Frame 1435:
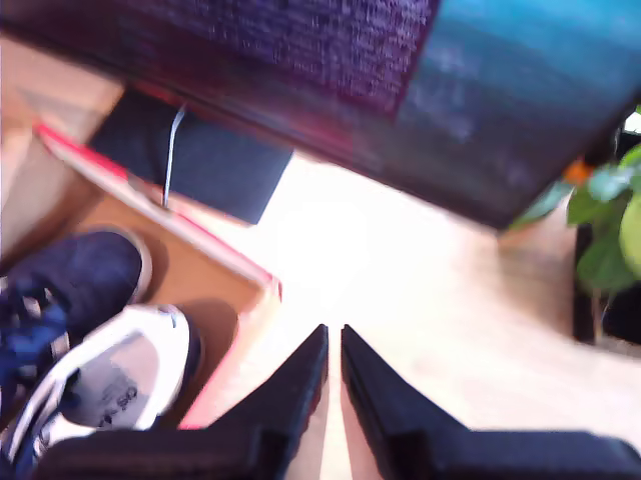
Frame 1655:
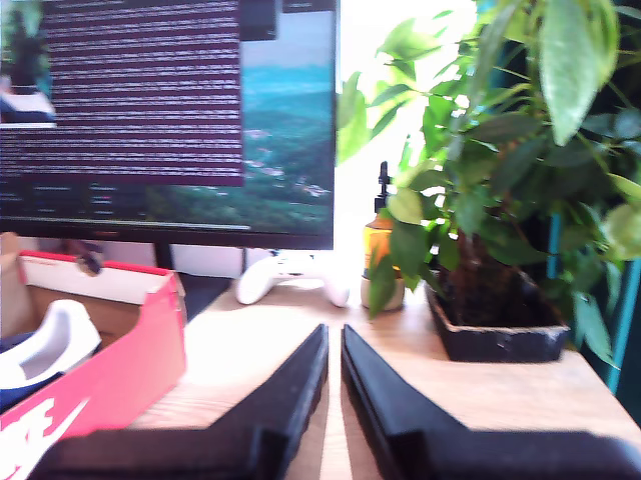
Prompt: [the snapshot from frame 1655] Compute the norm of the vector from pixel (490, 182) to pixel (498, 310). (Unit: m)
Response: About 0.188 m, straight-line.

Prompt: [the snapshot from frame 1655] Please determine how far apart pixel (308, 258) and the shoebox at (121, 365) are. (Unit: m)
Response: That's roughly 0.301 m.

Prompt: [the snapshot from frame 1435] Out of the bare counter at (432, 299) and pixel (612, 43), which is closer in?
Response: It looks like pixel (612, 43) is nearer.

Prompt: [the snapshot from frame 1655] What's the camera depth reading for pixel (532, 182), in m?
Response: Roughly 0.419 m.

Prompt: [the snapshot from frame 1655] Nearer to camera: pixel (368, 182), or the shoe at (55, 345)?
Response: The shoe at (55, 345), I think.

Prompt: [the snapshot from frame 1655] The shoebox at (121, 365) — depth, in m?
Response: It's about 0.371 m away.

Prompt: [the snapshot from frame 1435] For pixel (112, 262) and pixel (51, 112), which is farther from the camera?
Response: Pixel (51, 112) is further away.

